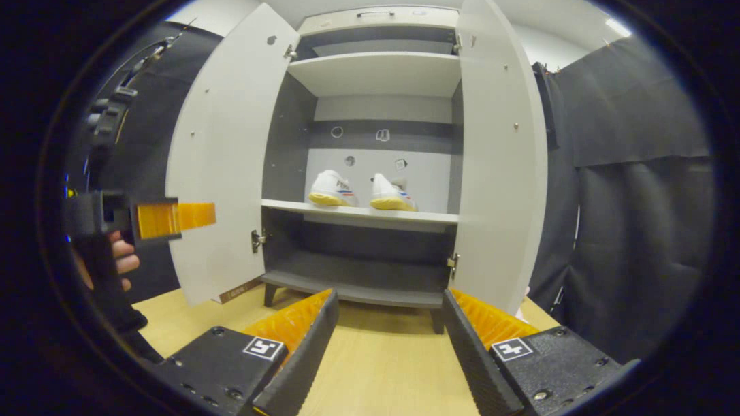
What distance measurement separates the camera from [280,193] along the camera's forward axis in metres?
0.598

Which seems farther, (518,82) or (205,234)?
(205,234)

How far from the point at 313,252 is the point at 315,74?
641 mm

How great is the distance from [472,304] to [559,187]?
3.562ft

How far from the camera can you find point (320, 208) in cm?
46.4

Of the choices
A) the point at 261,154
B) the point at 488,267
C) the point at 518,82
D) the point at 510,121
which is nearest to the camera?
the point at 518,82

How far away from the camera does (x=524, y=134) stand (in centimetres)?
16.9

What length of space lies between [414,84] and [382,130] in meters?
0.214

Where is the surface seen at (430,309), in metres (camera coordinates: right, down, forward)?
(0.156, 0.306, 0.504)

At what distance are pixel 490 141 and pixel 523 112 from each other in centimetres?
10.0

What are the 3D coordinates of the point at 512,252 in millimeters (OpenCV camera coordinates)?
(148, 54, 188)

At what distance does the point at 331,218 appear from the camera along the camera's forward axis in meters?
0.679

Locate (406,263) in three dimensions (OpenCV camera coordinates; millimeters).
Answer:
(102, 180, 601)

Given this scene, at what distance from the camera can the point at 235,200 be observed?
40.2cm

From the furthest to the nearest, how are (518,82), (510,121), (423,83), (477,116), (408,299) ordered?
(423,83) → (408,299) → (477,116) → (510,121) → (518,82)

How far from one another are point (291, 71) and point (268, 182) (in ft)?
1.294

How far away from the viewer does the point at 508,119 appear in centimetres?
20.0

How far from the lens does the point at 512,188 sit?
7.90 inches

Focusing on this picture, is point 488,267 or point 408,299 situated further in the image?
point 408,299

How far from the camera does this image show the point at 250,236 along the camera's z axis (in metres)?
0.443

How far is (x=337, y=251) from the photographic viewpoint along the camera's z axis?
68.5 cm

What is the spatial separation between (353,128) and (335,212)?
42.0 centimetres
